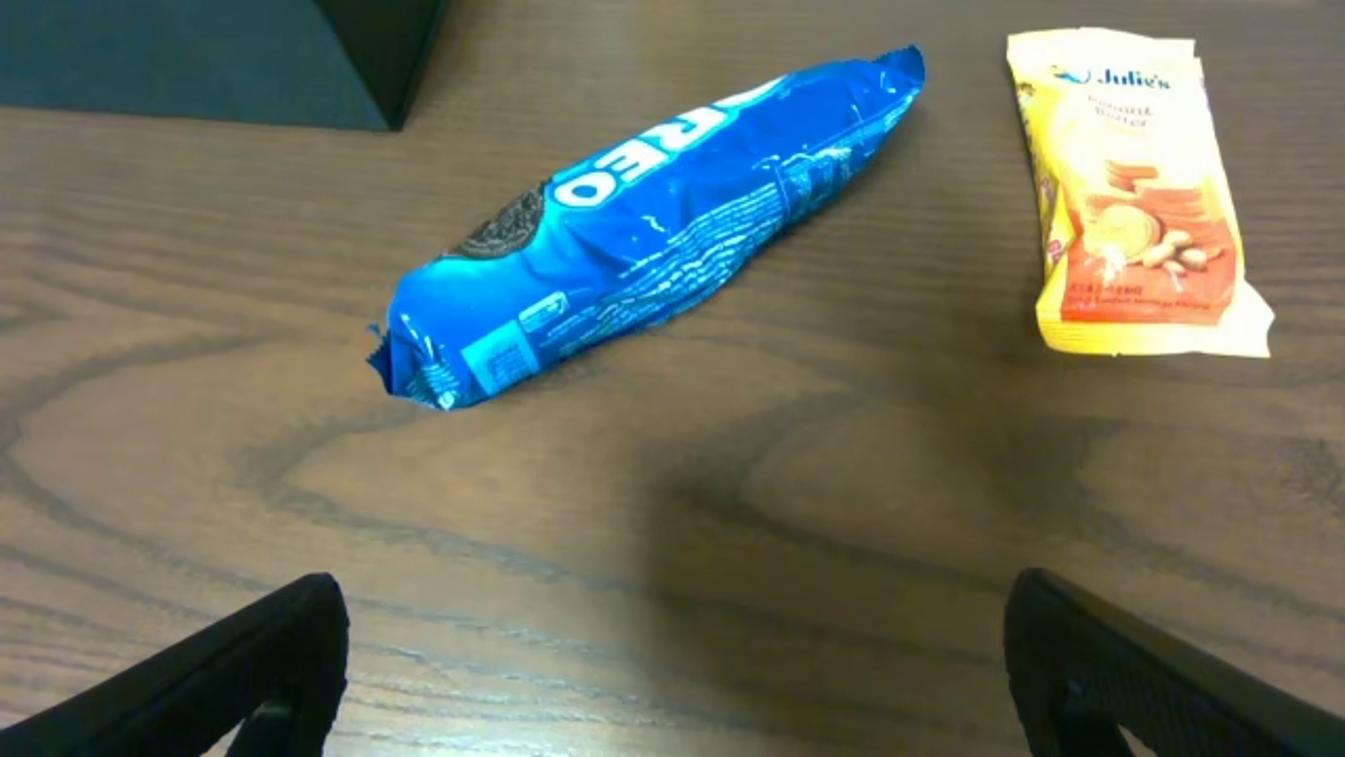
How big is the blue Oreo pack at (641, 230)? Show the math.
Actual span ≈ 17.3 cm
Edges: (374, 365), (917, 93)
Apparent span = √((917 − 374)² + (365 − 93)²) = 607 px
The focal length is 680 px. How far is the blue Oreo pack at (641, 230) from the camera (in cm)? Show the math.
Distance = focal length × actual span ÷ apparent span = 680 × 17.3 ÷ 607 = 19.4 cm
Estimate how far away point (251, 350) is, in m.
0.226
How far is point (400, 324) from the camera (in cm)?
17.8
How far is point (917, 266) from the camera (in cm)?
22.3
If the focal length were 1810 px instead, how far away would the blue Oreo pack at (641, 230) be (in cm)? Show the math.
Distance = focal length × actual span ÷ apparent span = 1810 × 17.3 ÷ 607 = 51.6 cm
